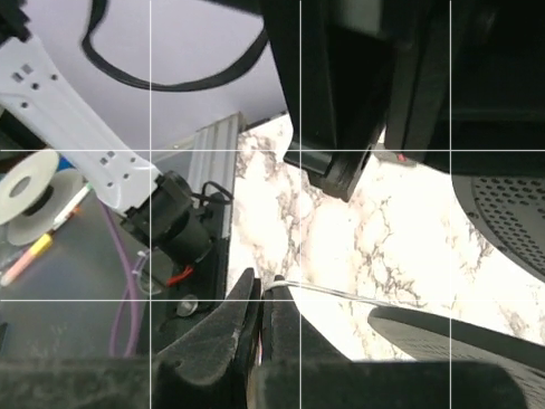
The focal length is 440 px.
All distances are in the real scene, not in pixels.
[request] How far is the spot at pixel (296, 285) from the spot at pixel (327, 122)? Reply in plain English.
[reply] Just about 0.411m.
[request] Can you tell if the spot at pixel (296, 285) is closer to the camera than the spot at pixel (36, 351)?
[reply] yes
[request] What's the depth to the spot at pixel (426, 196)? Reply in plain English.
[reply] It's roughly 0.486m from the lens.
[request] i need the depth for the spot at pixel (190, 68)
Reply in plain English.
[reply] 0.735m from the camera.
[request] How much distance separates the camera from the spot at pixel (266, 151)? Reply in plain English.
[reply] It's about 0.689m away.
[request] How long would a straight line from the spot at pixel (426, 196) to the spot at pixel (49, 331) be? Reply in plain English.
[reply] Straight line: 0.580m.
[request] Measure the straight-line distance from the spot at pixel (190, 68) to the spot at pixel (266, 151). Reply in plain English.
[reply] I get 0.194m.
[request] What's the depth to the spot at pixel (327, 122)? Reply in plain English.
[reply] It's about 0.084m away.
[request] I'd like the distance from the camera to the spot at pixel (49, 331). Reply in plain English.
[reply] The depth is 0.666m.
